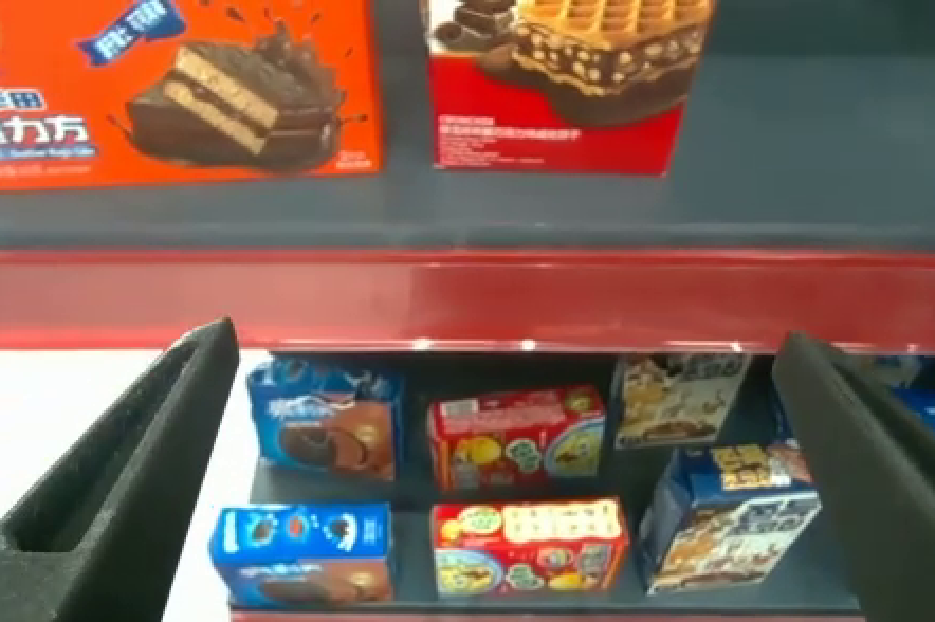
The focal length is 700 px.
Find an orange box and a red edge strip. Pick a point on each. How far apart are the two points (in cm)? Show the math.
Orange box: at (81, 94), depth ≈ 25.7 cm
Red edge strip: at (593, 299), depth ≈ 27.3 cm
Gap across the image ≈ 20.8 cm
Depth gap = 27.3 − 25.7 = 1.6 cm
Total distance = √(gap across the image² + depth gap²) = √(20.8² + 1.6²) = 20.9 cm
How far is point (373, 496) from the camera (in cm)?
70.3
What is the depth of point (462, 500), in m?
0.69
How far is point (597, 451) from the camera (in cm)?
67.2
